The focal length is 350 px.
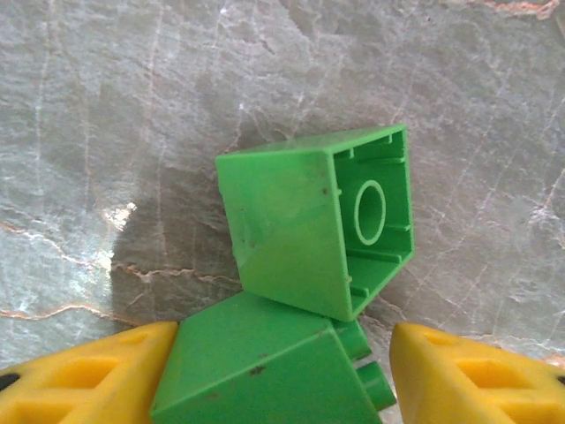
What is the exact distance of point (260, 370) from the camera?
6.3 centimetres

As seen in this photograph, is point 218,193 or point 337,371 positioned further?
point 218,193

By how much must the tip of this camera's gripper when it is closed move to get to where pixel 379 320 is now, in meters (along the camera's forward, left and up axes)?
(0.006, -0.026, 0.003)

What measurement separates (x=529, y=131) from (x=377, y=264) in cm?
5.5

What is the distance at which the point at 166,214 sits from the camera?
86 millimetres

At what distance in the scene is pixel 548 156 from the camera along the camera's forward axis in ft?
0.299

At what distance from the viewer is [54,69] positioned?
2.97 inches

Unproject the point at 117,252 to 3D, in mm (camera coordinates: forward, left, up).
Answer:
(87, 43, -11)

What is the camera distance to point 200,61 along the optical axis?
0.078 meters

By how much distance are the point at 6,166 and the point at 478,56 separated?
0.377 ft

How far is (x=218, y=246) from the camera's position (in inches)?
3.51

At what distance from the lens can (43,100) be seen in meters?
0.077

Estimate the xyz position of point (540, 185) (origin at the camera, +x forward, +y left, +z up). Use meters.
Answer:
(0.093, -0.069, 0.006)

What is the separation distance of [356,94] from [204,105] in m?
0.036

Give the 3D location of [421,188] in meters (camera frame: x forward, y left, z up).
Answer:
(0.090, -0.035, 0.005)

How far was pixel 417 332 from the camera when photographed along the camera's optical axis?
8.2 cm

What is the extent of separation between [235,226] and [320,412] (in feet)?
0.133

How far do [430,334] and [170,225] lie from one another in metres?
0.068

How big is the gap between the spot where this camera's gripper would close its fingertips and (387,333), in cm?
3.0

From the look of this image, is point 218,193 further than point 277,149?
Yes

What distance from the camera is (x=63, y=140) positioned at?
0.079 metres

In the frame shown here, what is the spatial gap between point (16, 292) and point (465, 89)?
0.124 metres

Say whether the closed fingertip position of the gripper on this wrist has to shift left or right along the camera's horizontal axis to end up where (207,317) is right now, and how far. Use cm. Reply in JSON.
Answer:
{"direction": "left", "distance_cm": 2.1}
